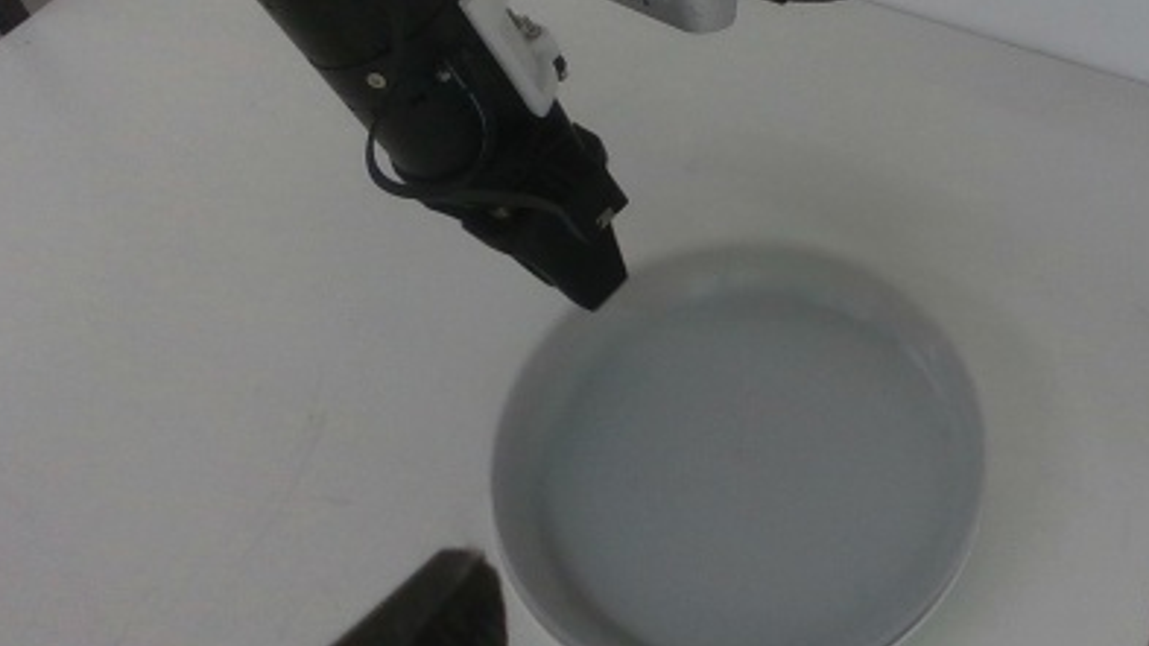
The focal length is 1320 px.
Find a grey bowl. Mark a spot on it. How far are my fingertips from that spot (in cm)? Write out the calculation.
Where the fingertips would meet: pixel (834, 636), depth: about 11.9 cm
Grey bowl: pixel (746, 463), depth: about 51.7 cm
Ahead = object depth - fingertip depth = 51.7 - 11.9 = 39.8 cm
Right of the fingertips: about -1.2 cm
Down from the fingertips: about 3.9 cm
Straight-line distance = sqrt(ahead^2 + right^2 + down^2) = sqrt(39.8^2 + (-1.2)^2 + 3.9^2) = 40.0 cm
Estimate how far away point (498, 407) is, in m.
0.543
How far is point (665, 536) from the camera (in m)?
0.500
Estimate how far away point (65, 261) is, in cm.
61.6
